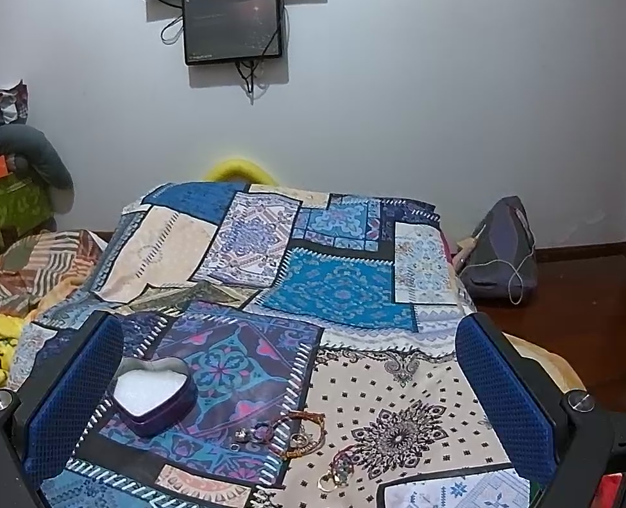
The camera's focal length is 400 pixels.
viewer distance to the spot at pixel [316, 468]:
338 millimeters.
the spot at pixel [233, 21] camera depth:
1260 millimeters.
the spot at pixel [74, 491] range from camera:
266 millimeters.
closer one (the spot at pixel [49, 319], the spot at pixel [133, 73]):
The spot at pixel [49, 319].
